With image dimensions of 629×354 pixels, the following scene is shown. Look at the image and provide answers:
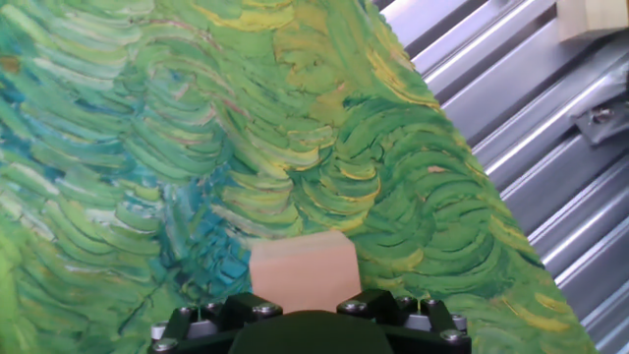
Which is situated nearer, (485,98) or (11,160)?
(11,160)

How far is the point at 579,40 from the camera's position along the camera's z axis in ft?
1.09

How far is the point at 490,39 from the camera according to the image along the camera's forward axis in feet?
1.06

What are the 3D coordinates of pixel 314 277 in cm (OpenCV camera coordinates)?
(-0.2, 5.9, 24.9)

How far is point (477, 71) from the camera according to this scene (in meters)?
0.32

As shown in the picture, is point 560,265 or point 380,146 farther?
point 560,265

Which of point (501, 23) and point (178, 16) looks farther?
point (501, 23)

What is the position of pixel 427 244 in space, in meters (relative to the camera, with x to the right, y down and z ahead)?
(0.078, 0.051, 0.317)

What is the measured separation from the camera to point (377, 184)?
0.31 m

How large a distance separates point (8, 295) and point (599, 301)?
1.357 ft

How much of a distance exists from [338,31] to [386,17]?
0.04 meters

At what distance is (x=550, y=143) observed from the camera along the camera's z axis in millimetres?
331

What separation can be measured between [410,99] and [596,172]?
0.506ft

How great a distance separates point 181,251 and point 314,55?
160 mm

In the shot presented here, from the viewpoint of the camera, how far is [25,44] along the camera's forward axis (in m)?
0.28

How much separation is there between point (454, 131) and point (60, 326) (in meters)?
0.30

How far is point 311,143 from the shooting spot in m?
0.31

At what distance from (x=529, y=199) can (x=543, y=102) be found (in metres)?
0.07

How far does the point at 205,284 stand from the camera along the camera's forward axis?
298mm

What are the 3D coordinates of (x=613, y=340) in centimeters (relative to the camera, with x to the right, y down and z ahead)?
(22.6, 12.8, 33.9)

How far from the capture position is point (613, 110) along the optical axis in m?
0.33
